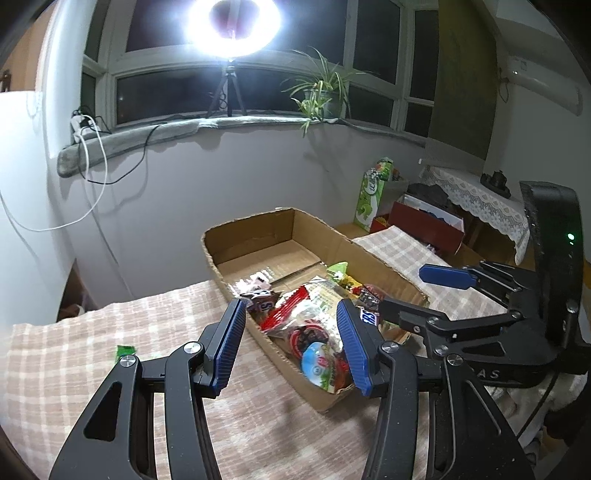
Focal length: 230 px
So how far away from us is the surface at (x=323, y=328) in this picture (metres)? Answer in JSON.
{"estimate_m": 0.175}
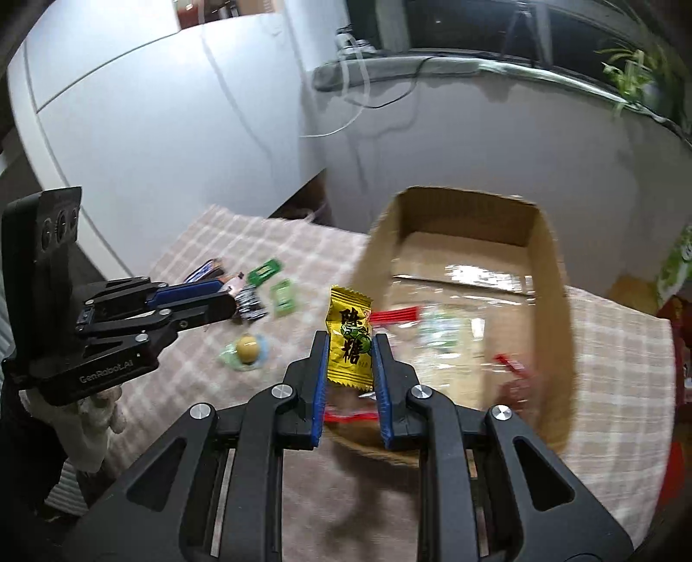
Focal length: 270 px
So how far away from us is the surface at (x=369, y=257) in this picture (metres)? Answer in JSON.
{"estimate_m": 0.229}
